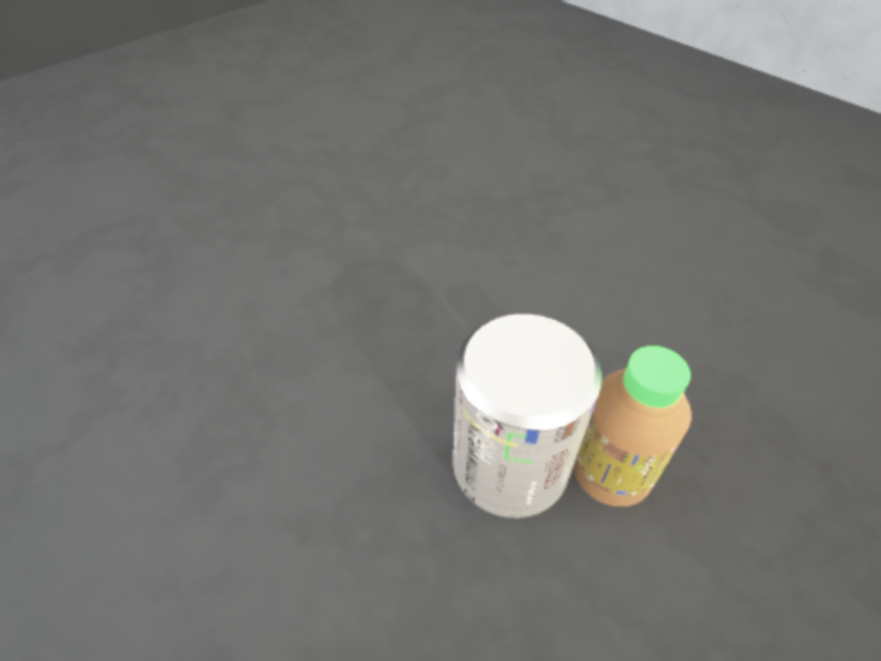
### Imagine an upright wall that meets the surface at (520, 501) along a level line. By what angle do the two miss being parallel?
approximately 0°

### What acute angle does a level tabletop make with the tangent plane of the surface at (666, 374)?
approximately 0°

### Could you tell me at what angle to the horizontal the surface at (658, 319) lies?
approximately 0°

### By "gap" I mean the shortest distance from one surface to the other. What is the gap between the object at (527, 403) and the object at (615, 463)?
approximately 0.004 m

